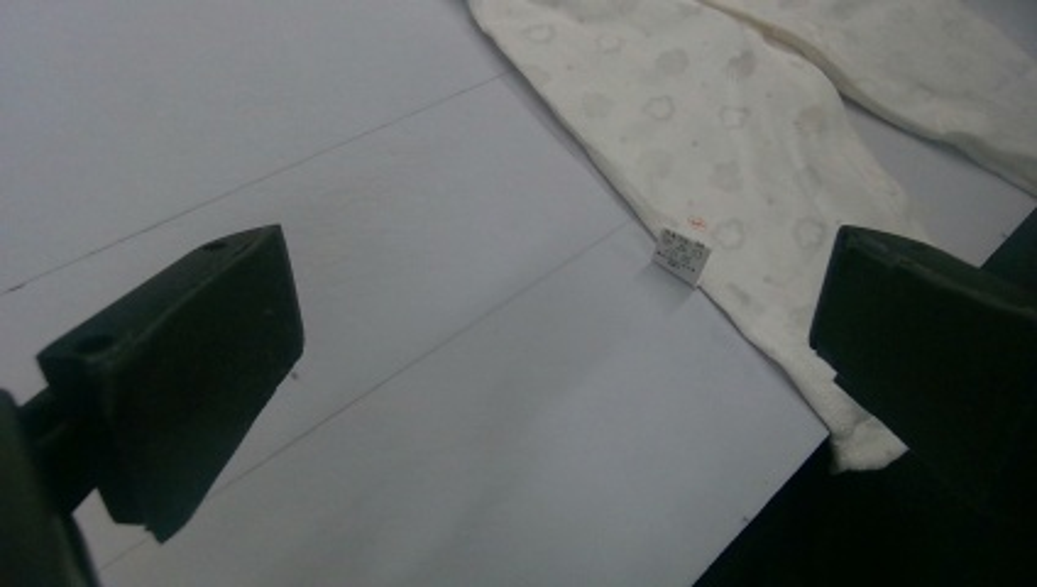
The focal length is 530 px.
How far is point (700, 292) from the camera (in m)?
0.21
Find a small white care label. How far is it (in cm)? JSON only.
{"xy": [681, 253], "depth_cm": 19.7}
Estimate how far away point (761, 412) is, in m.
0.19
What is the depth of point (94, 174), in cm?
18.8
